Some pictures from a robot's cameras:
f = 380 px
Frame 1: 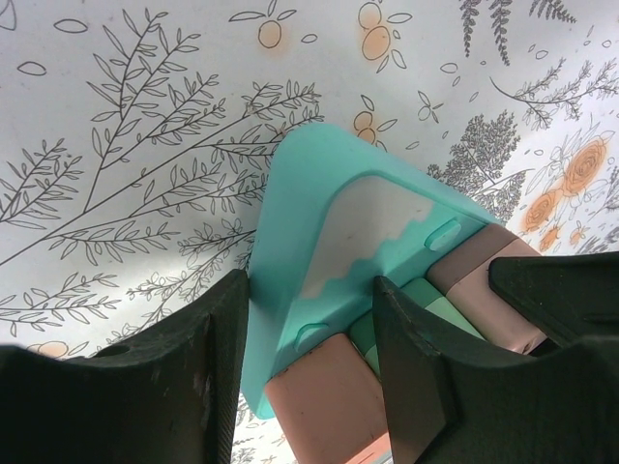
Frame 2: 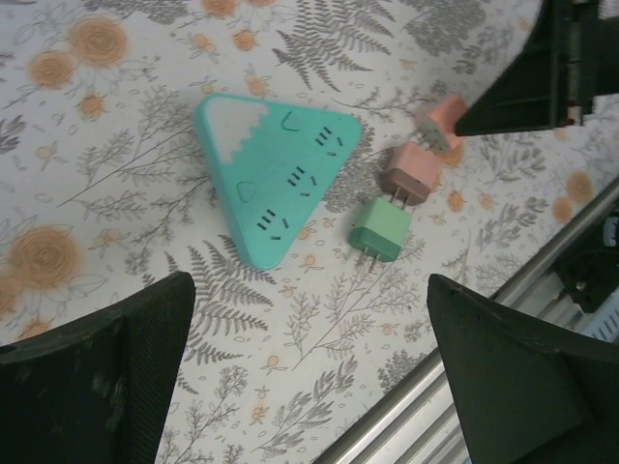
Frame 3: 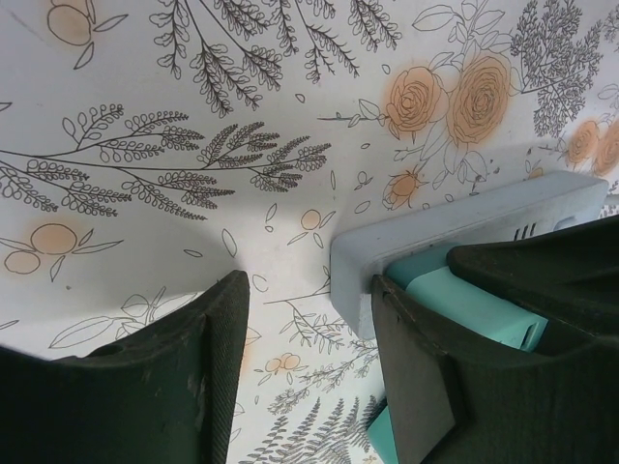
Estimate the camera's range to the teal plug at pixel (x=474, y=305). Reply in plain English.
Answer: I'd estimate 12.6 centimeters.
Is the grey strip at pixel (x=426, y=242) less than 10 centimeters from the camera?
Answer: No.
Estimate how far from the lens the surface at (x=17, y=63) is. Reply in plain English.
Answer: Roughly 9.4 centimeters.
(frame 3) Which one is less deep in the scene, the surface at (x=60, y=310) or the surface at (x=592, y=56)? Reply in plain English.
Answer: Closer: the surface at (x=60, y=310)
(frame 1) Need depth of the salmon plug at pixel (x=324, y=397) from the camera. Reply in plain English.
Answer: 14.1 centimeters from the camera.
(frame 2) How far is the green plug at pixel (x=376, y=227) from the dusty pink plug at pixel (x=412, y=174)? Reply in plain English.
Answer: They're about 6.1 centimeters apart.
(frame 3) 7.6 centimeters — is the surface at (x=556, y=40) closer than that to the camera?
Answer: No.
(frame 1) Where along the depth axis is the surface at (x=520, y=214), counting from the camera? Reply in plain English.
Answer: Close to 24.7 centimeters.
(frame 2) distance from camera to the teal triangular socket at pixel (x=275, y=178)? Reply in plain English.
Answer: It's roughly 29.0 centimeters from the lens.
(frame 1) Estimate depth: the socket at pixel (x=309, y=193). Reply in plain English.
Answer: Maybe 10.7 centimeters.
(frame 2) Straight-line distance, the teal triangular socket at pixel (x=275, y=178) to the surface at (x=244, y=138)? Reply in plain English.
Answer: Looks like 3.7 centimeters.
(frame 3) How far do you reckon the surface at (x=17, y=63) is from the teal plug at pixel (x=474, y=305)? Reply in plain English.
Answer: Around 14.8 centimeters.
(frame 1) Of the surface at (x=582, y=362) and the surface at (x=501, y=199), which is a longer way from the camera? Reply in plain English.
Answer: Farther: the surface at (x=501, y=199)
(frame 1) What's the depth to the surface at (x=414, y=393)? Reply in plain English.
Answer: 8.4 centimeters from the camera.
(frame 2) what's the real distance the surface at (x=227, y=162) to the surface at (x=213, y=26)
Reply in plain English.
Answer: Around 14.1 centimeters, point to point.
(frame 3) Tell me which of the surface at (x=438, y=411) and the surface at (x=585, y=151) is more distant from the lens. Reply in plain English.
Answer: The surface at (x=585, y=151) is farther.
